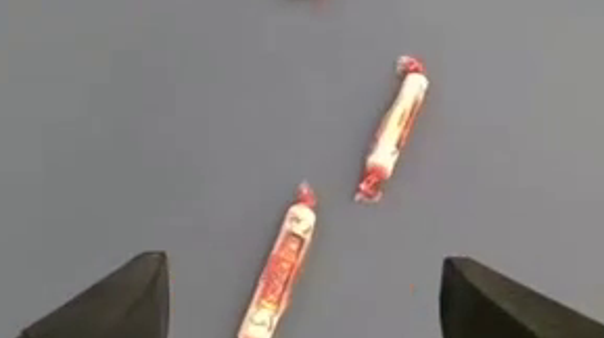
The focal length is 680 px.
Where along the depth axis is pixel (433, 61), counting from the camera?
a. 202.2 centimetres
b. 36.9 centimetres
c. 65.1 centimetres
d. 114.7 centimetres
b

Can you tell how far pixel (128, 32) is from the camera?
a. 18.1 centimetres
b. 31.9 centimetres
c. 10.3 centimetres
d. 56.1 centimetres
b

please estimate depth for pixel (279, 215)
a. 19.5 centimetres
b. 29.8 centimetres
b

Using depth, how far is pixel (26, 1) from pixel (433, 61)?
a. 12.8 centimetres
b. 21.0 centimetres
b

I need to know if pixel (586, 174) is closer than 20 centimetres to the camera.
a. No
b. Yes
a

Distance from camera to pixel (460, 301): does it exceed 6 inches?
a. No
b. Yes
a

